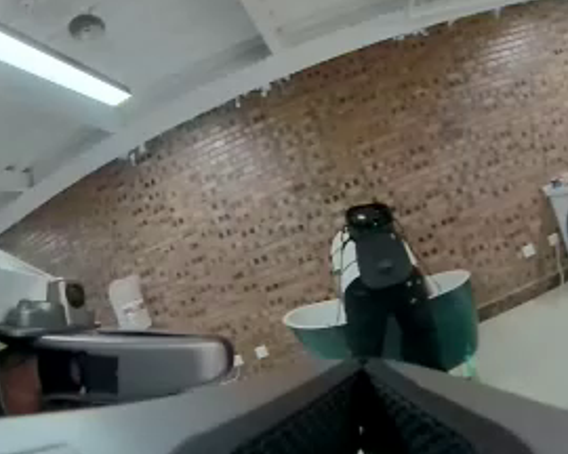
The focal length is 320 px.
**Question:** Tell me which of the point at (280, 192) and the point at (478, 274) is more distant from the lens.
a) the point at (478, 274) b) the point at (280, 192)
**Answer:** b)

**Question:** How far away does the point at (402, 53) sit from the point where this was shot?
a) 1.15 meters b) 0.61 meters c) 2.15 meters d) 4.01 meters
**Answer:** c)

**Question:** From the camera, how far is the point at (484, 30)?
a) 1.87 meters b) 3.57 meters
**Answer:** a)

**Question:** Looking at this photo, what's the depth of the point at (449, 213)?
a) 2.09 meters b) 1.10 meters
**Answer:** a)

